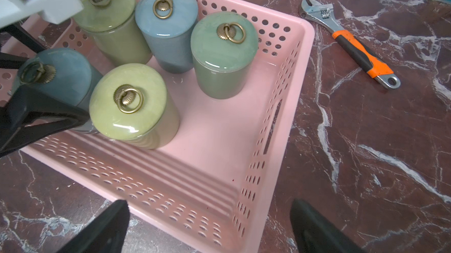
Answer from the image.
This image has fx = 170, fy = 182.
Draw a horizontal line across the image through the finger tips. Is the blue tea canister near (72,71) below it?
No.
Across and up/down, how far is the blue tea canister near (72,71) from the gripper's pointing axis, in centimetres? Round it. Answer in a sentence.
The alignment correction needed for the blue tea canister near (72,71) in the gripper's frame is 15 centimetres to the left and 4 centimetres up.
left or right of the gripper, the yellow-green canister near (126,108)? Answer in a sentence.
The side of the gripper that the yellow-green canister near (126,108) is on is the left.
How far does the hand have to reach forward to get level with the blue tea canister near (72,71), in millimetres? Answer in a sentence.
The axial distance from the jaws to the blue tea canister near (72,71) is 116 millimetres.
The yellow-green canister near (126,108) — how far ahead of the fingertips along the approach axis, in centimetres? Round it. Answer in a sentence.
The approach-axis offset between the TCP and the yellow-green canister near (126,108) is 8 centimetres.
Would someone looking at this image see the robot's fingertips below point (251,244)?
No.
